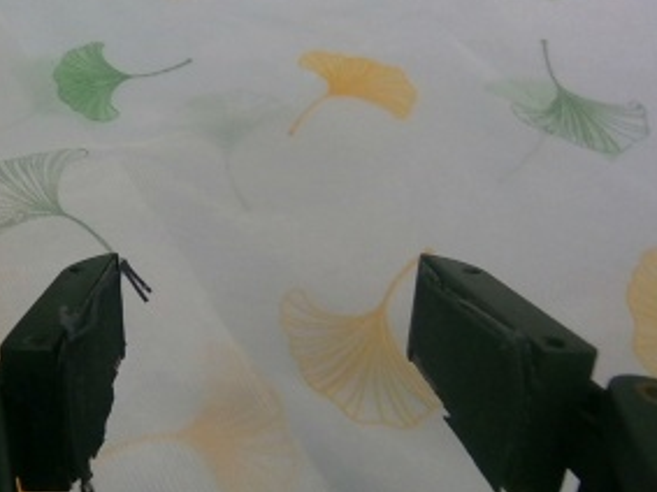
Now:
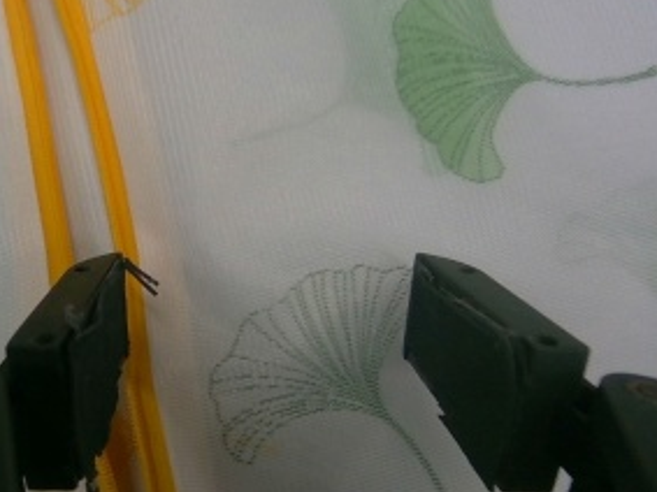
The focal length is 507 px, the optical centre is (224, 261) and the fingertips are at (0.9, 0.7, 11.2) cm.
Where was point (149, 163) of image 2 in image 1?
out of view
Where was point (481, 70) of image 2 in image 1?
[101, 80]
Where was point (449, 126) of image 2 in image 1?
[87, 103]
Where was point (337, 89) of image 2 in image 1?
[28, 109]
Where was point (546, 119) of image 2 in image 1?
[138, 90]
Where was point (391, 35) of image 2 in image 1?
[52, 79]
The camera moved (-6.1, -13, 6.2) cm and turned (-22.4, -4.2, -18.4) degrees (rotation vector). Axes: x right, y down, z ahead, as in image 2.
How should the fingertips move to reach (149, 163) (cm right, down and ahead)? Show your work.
In image 1: out of view, so can't triangulate
Depth ≈ 11.9 cm
Right of the camera = (x - centre x) × depth / focal length = (149 - 224) × 11.9 / 507 = -1.8 cm
Down from the camera = (y - centre y) × depth / focal length = (163 - 261) × 11.9 / 507 = -2.3 cm
From the fingertips = (right, down, depth) - fingertips = (-1.8, -2.3, 11.9) - (0.9, 0.7, 11.2) = (-2.7, -3.0, 0.7) cm
Would the fingertips close on that exact spot? no
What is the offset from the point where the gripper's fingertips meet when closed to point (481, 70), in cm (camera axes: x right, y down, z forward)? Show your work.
In image 1: (101, 80)
Lens distortion: small
Without the rotation = (101, 80) rotated by (22.4, 4.2, 18.4) degrees = (228, -224)
Disparity in y = -224 - 70 = -294 px
Pixels from centre = -224 - 261 = -485 px
Depth = (focal length × move down - pixels from centre × move ahead) / disparity = (507 × (-13) - (-485) × 6.2) / (-294) = (-6591 - (-3007)) / (-294) = -3584 / (-294) = 12.2 cm
Right of the camera = (x - centre x) × depth / focal length = (481 - 224) × 12.2 / 507 = 6.2 cm
Down from the camera = (y - centre y) × depth / focal length = (70 - 261) × 12.2 / 507 = -4.6 cm
From the fingertips = (right, down, depth) - fingertips = (6.2, -4.6, 12.2) - (0.9, 0.7, 11.2) = (5.3, -5.3, 1.0) cm
Would the fingertips close on that exact spot? no
